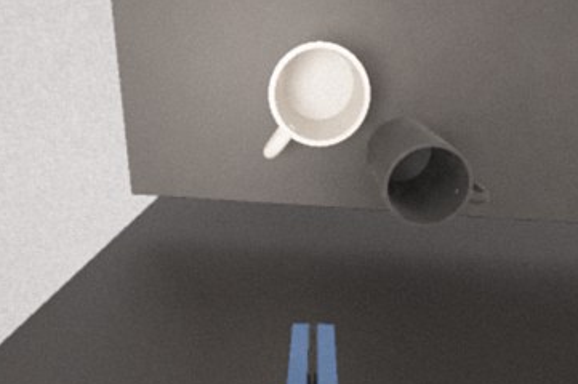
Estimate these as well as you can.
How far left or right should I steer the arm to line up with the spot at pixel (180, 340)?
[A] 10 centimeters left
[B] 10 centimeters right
A
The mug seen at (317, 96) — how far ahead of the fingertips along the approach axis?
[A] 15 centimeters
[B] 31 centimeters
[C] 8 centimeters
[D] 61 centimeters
B
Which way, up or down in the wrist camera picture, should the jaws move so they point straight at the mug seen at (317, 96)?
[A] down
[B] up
B
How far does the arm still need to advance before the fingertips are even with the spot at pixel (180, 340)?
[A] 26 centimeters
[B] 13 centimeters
B
